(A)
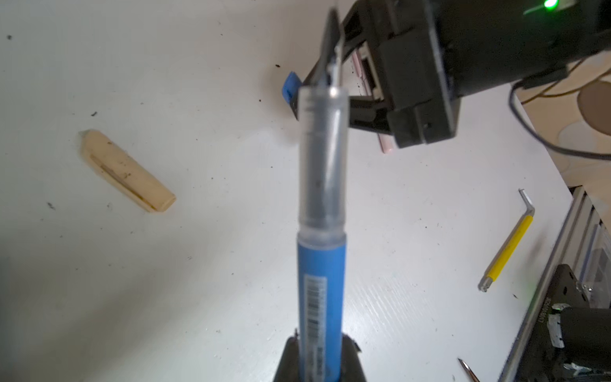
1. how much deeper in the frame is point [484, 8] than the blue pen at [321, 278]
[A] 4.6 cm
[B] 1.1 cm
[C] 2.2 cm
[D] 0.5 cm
[A]
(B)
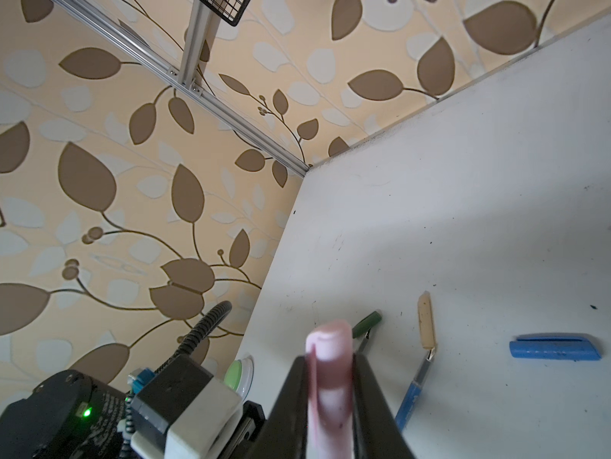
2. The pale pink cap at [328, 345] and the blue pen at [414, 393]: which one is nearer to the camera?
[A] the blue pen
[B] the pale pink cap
[B]
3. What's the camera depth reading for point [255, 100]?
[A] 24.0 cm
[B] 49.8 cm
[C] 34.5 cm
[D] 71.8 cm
[D]
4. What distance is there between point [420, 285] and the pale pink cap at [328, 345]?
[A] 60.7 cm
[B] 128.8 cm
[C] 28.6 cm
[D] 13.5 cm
[C]
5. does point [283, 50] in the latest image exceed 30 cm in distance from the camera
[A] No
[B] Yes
[B]
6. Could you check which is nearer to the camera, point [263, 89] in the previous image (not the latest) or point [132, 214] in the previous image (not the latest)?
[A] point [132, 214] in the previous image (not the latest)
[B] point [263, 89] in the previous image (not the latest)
[A]
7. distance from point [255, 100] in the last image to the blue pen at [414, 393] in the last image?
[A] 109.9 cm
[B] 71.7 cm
[B]
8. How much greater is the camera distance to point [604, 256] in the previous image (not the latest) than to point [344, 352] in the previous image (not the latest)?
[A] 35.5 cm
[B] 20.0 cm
[A]
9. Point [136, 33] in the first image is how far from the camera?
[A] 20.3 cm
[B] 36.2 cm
[A]
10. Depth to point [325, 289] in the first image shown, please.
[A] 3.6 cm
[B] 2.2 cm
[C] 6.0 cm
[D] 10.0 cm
[C]
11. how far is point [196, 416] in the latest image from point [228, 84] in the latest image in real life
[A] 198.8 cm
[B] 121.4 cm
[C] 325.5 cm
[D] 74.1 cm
[D]
